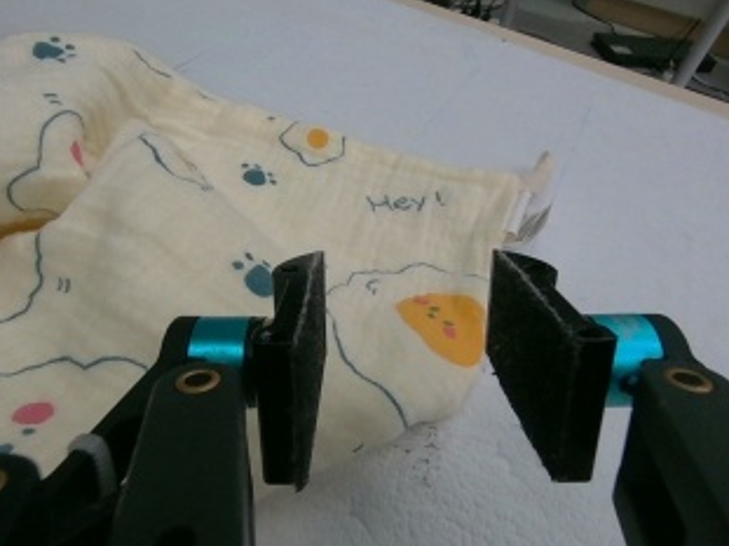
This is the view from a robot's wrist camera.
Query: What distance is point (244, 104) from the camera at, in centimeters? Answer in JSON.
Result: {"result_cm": 25.3}
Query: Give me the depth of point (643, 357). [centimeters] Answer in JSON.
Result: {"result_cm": 7.4}
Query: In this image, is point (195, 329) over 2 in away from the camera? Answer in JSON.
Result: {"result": true}
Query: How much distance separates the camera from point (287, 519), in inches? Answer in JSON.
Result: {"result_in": 5.2}
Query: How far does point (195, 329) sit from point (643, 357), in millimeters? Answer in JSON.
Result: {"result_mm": 67}
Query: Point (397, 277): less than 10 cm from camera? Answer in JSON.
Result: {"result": false}
